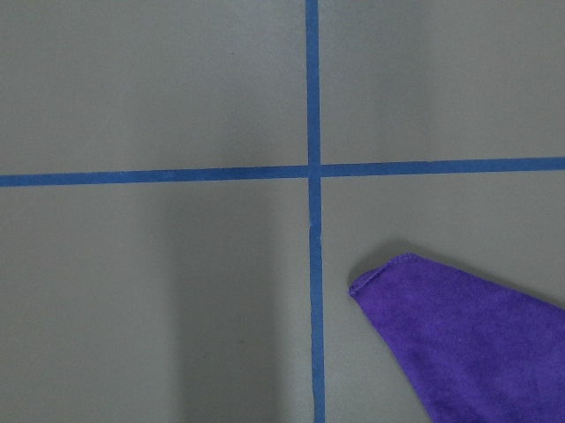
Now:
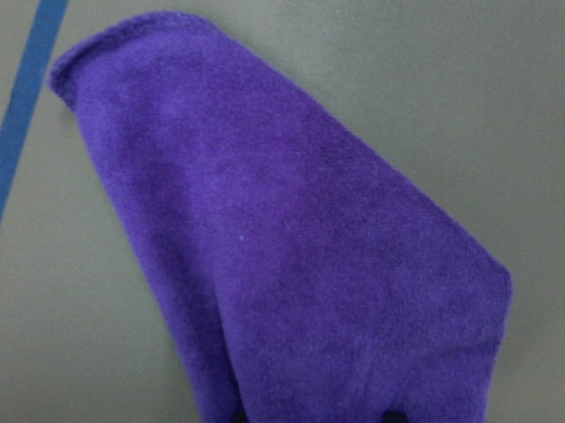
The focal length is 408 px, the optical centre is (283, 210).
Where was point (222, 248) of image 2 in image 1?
[429, 341]
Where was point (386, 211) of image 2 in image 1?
[492, 301]
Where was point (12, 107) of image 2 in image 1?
[312, 307]
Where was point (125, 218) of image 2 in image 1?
[381, 340]
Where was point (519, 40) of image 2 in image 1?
[524, 206]
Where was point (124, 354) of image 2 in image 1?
[395, 398]
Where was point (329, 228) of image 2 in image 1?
[471, 317]
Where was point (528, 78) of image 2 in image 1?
[534, 221]
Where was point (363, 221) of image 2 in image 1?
[484, 309]
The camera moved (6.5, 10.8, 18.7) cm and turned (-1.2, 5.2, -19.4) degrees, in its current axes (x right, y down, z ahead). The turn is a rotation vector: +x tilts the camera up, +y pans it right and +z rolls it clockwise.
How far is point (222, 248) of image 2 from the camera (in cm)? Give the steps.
Match in image 1: (429, 341)
Lens distortion: small
With the camera's turn undone = (429, 341) rotated by (1.2, -5.2, 19.4) degrees = (340, 363)
Disparity in x = 340 - 222 = 118 px
Pixels from centre = 340 - 283 = 57 px
Depth = (focal length * move right - pixels from centre * move ahead) / disparity = (408 * 6.5 - 57 * 18.7) / 118 = (2652 - 1065.9) / 118 = 1586.1 / 118 = 13.4 cm
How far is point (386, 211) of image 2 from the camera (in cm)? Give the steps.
Match in image 1: (492, 301)
Lens distortion: small
With the camera's turn undone = (492, 301) rotated by (1.2, -5.2, 19.4) degrees = (409, 344)
Disparity in y = 344 - 211 = 133 px
Pixels from centre = 344 - 210 = 134 px
Depth = (focal length * move down - pixels from centre * move ahead) / disparity = (408 * 10.8 - 134 * 18.7) / 133 = (4406.4 - 2505.8) / 133 = 1900.6 / 133 = 14.3 cm
